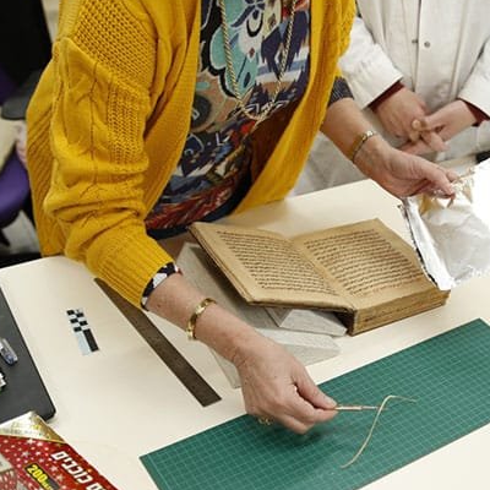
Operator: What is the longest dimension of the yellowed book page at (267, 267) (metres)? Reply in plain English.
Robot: The object referred to as the yellowed book page at (267, 267) is roughly 0.275 m long.
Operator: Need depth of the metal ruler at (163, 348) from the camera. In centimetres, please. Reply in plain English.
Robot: The metal ruler at (163, 348) has a depth from the camera of 166.3 cm.
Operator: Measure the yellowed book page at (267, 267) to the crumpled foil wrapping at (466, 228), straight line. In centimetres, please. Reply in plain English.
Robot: The distance separating the yellowed book page at (267, 267) and the crumpled foil wrapping at (466, 228) is roughly 32.9 cm.
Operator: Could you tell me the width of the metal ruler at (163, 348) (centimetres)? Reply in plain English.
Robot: The width across the metal ruler at (163, 348) works out to 2.6 cm.
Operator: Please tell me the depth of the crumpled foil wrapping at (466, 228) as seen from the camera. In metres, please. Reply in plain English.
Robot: The camera sees the crumpled foil wrapping at (466, 228) at a depth of 1.762 m.
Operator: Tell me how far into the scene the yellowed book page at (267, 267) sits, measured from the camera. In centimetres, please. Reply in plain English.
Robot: Measured from the camera, the yellowed book page at (267, 267) is 170.3 cm away.
